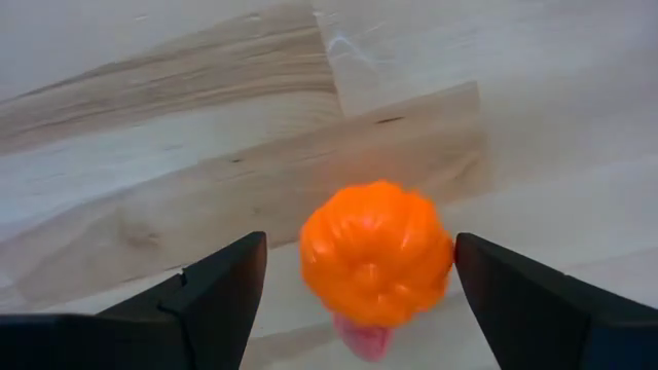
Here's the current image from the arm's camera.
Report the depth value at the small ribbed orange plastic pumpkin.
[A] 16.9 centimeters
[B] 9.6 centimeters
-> [B]
